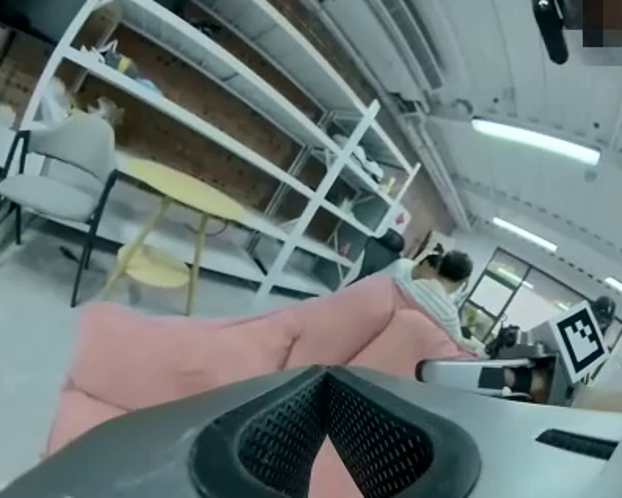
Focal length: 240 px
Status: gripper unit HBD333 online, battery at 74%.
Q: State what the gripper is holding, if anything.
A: Nothing; it's empty.
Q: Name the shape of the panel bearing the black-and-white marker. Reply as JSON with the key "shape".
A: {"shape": "square"}
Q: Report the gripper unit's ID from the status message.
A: The gripper unit's ID is HBD333.
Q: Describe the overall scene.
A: The camera has a tilted view of an indoor space with white shelving against a brick wall, a pink sofa, a yellow table and a grey chair. A person with dark hair is near the far end of the sofa, close to some equipment with a black-and-white marker on it. Long bright lights hang from the pale ceiling, and the gripper's dark jaws are in the foreground.
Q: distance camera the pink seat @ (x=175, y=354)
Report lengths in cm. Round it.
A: 36 cm
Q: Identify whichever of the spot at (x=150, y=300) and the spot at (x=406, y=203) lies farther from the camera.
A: the spot at (x=406, y=203)
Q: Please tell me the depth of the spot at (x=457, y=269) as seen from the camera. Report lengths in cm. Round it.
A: 121 cm
